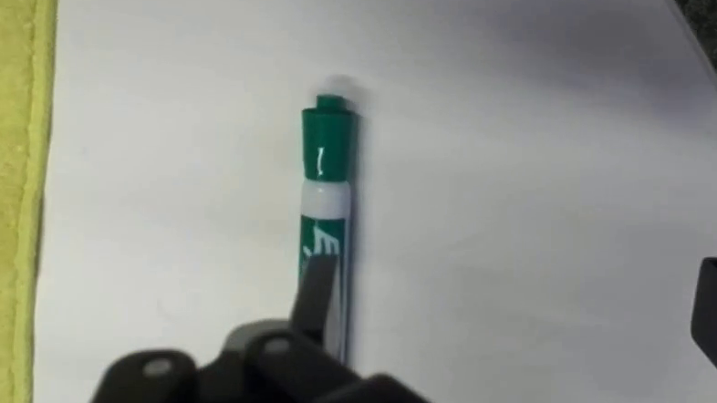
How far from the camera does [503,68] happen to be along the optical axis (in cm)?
22.8

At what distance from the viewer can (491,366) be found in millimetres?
255

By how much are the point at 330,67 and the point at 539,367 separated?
0.14 metres

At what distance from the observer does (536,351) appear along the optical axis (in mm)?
252

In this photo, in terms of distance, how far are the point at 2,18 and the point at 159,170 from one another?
7.3cm

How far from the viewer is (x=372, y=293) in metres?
0.25

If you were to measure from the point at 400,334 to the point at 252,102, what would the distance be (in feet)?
0.34

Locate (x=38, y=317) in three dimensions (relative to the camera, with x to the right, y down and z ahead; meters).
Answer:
(-0.121, 0.044, 0.263)

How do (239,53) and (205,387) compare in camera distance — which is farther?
(239,53)

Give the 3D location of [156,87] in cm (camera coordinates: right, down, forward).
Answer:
(-7.1, -4.0, 23.9)

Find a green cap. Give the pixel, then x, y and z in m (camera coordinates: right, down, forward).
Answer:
[327, 145], at (-0.010, -0.019, 0.230)

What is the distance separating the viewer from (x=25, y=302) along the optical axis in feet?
0.85

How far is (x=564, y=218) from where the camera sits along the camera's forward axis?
0.24 m

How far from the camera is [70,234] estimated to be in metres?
0.25

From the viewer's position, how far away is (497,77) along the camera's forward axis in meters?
0.23

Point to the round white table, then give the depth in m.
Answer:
[200,37], 0.234 m

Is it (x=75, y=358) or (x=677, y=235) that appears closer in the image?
(x=677, y=235)

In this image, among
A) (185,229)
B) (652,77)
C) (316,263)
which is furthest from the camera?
(185,229)

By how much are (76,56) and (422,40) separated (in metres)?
0.12
